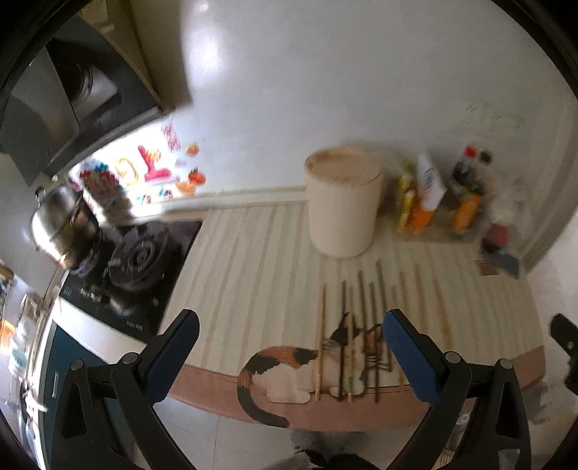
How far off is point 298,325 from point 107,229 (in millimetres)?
898

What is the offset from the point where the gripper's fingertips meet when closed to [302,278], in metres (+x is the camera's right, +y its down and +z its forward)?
(0.031, 0.044, 0.367)

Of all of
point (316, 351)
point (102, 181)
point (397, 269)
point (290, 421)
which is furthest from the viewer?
point (102, 181)

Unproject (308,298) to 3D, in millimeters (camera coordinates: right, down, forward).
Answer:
(43, 117, 462)

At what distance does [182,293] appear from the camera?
0.509 metres

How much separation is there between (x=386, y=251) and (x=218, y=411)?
1.688ft

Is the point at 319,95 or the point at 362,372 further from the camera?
the point at 319,95

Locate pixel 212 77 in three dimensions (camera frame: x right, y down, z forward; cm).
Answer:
(-18.2, -39.6, 40.4)

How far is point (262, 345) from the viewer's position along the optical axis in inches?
15.98

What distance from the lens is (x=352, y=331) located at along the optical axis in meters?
0.397

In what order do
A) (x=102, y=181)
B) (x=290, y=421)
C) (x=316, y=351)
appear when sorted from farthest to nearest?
(x=102, y=181), (x=316, y=351), (x=290, y=421)

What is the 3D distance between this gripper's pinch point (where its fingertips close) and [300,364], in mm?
308

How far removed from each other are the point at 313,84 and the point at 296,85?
0.127 feet

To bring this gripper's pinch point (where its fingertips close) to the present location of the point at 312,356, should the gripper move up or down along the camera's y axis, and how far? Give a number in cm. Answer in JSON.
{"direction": "down", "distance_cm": 17.7}

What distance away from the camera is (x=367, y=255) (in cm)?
51.2

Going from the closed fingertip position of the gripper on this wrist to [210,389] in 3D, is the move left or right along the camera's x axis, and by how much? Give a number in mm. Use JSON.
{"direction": "left", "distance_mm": 151}

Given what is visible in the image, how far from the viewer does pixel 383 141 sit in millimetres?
495

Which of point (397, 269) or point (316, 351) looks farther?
point (397, 269)

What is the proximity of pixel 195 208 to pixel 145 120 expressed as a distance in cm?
37.0

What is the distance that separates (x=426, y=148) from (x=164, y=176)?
0.818 meters

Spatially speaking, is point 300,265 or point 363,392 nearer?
point 363,392

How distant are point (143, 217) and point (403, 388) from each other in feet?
3.206

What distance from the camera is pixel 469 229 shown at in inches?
18.23

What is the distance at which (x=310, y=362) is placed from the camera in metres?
0.373

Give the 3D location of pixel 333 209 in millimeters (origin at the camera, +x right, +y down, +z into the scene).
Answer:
(87, -66, 423)

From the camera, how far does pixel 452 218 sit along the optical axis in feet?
1.516

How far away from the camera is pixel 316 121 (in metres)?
0.486
